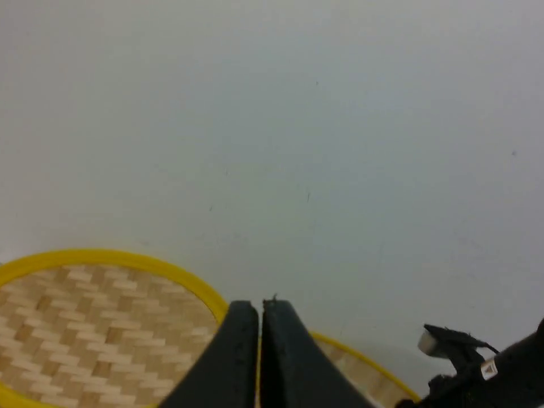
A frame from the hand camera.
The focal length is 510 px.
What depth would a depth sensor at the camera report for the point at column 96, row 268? approximately 560 mm
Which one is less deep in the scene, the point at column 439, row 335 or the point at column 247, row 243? the point at column 439, row 335
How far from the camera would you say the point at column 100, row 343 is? approximately 480 mm
